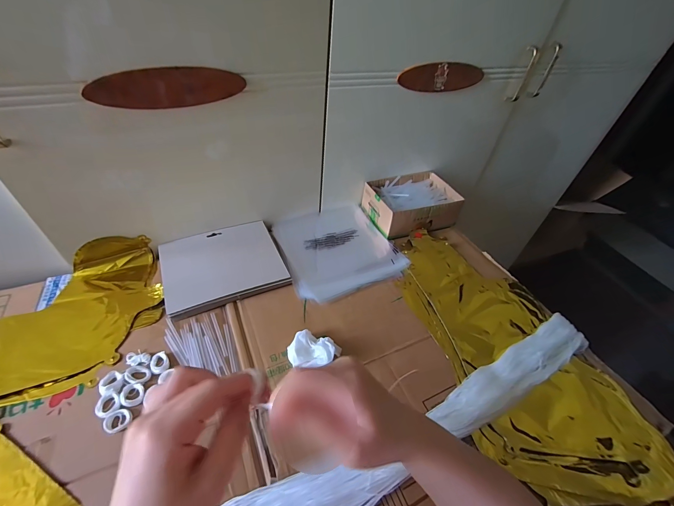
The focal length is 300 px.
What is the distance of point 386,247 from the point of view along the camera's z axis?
617 millimetres

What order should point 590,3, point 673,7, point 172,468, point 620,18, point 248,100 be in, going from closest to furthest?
point 172,468 → point 248,100 → point 673,7 → point 620,18 → point 590,3

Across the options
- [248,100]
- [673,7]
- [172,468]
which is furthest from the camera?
[673,7]

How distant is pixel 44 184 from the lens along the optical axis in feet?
1.559

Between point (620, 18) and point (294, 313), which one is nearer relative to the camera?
point (294, 313)

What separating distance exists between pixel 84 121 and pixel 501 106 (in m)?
0.837

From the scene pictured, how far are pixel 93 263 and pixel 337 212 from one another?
47.2cm

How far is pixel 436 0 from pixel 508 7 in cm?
20.8

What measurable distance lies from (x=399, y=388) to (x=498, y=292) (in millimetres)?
278

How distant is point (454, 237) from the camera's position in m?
0.675

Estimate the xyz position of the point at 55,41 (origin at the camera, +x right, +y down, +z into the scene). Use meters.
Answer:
(-0.715, -0.537, 0.768)

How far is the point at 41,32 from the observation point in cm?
74.7

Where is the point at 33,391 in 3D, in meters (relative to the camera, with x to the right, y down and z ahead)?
(-0.383, 0.174, 0.381)

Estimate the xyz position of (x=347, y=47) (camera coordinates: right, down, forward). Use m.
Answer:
(0.036, -0.675, 0.994)

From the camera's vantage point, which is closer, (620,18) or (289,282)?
(289,282)

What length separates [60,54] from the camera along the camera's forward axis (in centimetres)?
78.0

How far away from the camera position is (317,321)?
0.487m

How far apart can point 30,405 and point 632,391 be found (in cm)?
83.0

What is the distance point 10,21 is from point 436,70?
97.9cm

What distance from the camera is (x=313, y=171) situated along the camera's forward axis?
715 mm

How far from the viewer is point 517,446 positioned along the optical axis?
389mm

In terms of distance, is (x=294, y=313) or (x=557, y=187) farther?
(x=557, y=187)

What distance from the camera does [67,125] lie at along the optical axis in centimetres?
49.4
